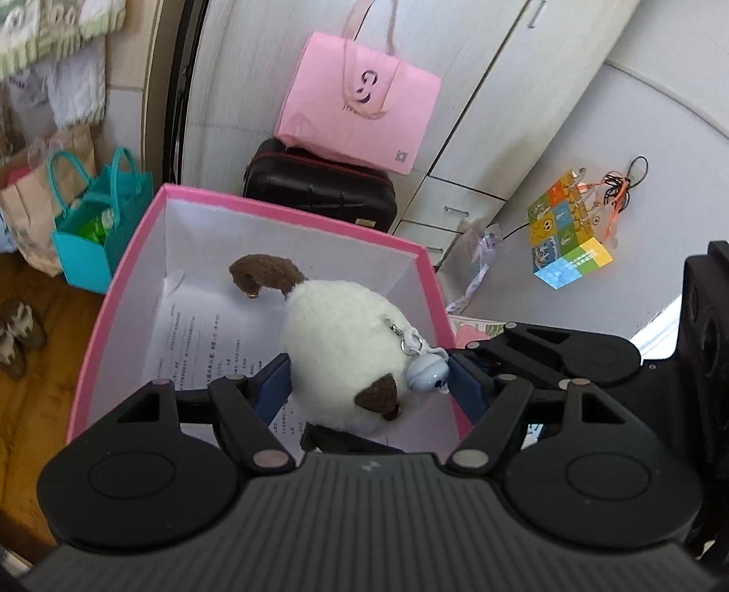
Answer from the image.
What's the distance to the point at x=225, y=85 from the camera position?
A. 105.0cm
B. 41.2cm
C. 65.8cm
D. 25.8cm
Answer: C
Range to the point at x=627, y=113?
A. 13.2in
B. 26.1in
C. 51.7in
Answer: B
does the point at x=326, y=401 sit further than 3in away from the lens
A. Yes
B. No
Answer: A
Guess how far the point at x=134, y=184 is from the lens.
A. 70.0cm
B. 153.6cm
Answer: A
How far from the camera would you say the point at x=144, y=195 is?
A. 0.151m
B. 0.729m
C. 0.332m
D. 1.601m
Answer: B
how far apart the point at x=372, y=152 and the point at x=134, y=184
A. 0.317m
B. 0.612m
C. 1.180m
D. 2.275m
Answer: B
